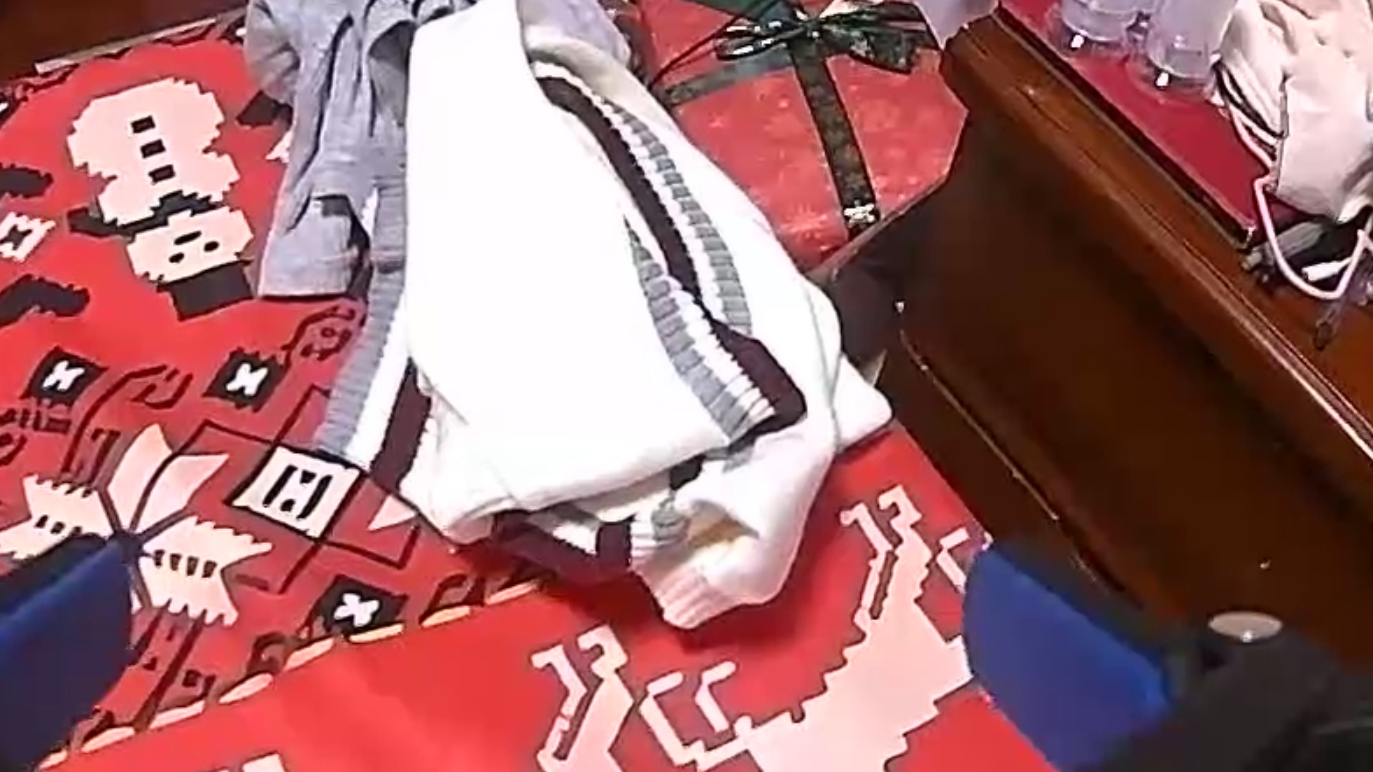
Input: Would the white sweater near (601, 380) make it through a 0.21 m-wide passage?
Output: yep
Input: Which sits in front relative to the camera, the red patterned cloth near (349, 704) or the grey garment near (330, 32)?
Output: red patterned cloth
